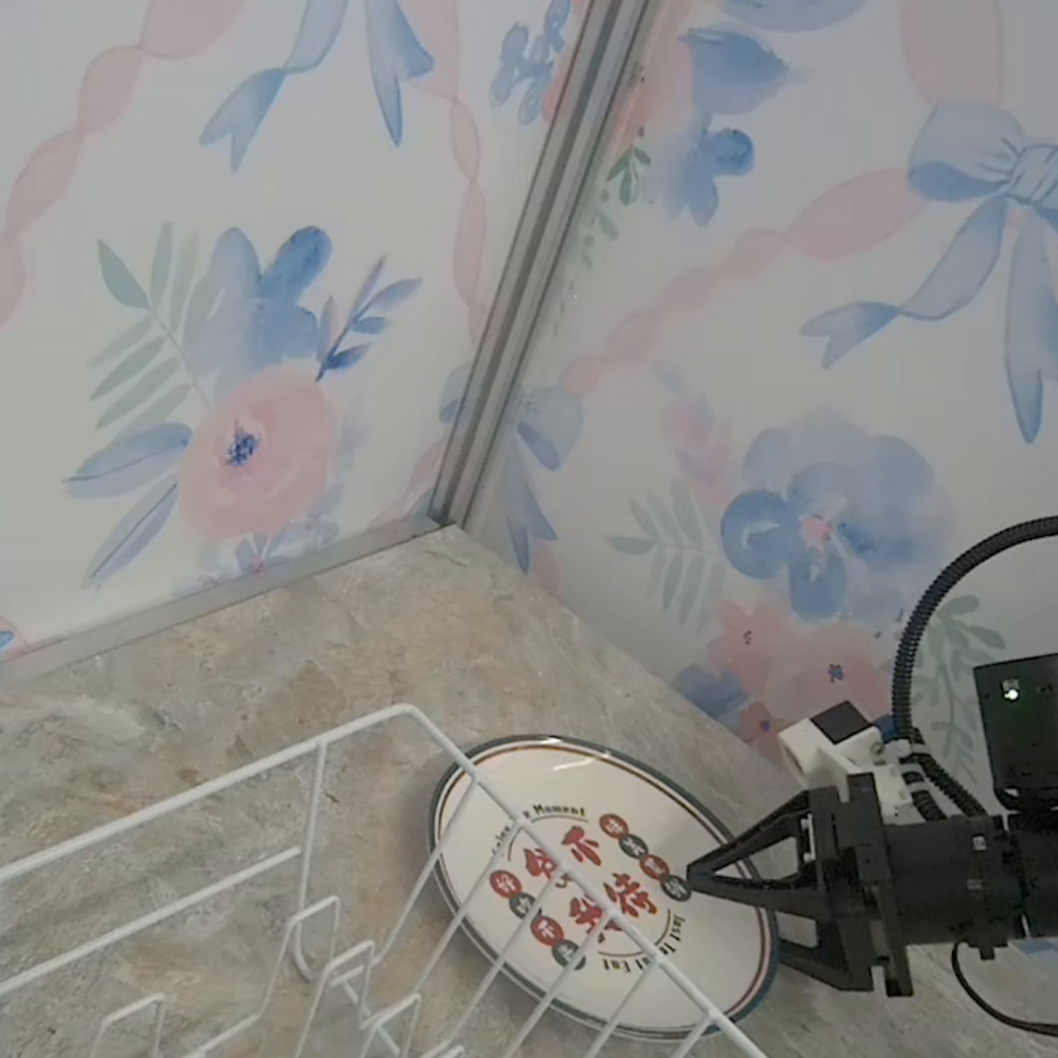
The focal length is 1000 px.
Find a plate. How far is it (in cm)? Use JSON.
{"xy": [612, 818], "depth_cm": 61.7}
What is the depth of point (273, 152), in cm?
55.5
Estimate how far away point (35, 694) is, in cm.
55.8
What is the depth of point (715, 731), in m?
0.727
